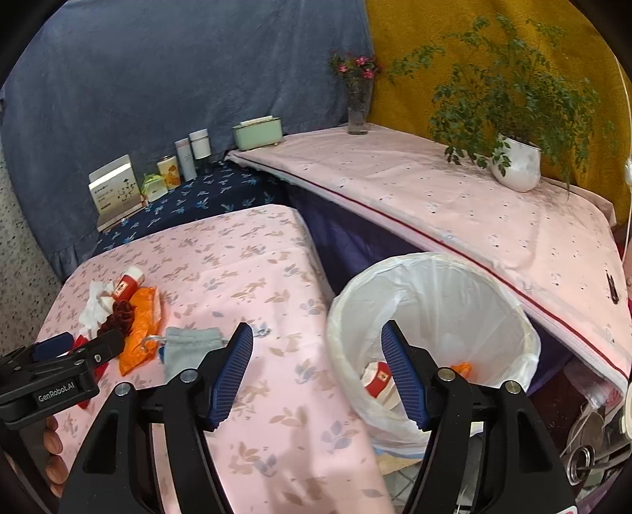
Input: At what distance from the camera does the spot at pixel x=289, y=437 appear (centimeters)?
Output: It's 17.8 cm away.
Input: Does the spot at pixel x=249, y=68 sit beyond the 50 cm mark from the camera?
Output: Yes.
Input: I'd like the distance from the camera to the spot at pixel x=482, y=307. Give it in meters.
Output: Roughly 0.296 m from the viewpoint.
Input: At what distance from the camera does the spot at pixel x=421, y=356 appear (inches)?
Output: 3.4 in from the camera.
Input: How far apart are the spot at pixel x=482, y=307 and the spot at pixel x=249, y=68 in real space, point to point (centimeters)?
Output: That's roughly 116.5 cm.
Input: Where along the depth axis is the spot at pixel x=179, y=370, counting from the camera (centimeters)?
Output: 21.6 cm from the camera.
